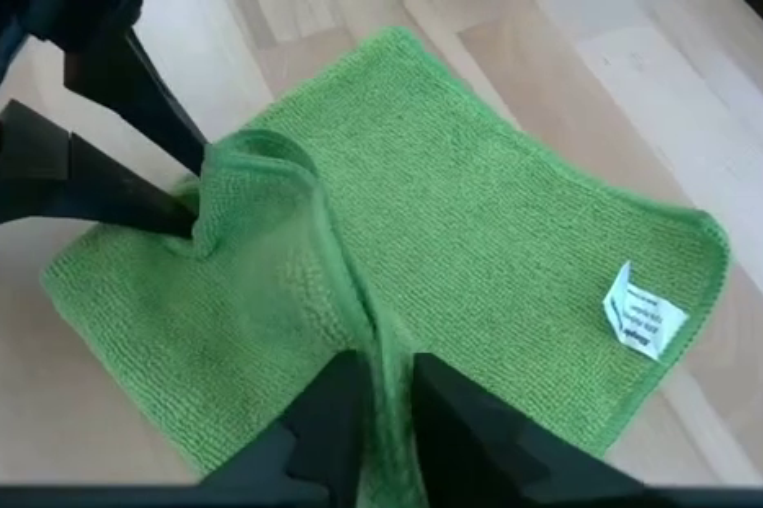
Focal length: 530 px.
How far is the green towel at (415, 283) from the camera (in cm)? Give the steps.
Real size ≈ 18.7 cm
Endpoints: (197, 466), (562, 161)
Apparent size = sqrt((562 - 197)^2 + (466 - 161)^2) = 476 px
Depth = focal length * real size / apparent size = 530 * 18.7 / 476 = 20.8 cm
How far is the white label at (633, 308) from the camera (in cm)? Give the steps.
Real size ≈ 2.8 cm
Endpoints: (612, 289), (669, 342)
Apparent size = sqrt((669 - 612)^2 + (342 - 289)^2) = 78 px
Depth = focal length * real size / apparent size = 530 * 2.8 / 78 = 19.0 cm
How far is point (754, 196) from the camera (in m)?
0.22
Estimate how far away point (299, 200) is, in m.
0.17
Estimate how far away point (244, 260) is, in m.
0.18
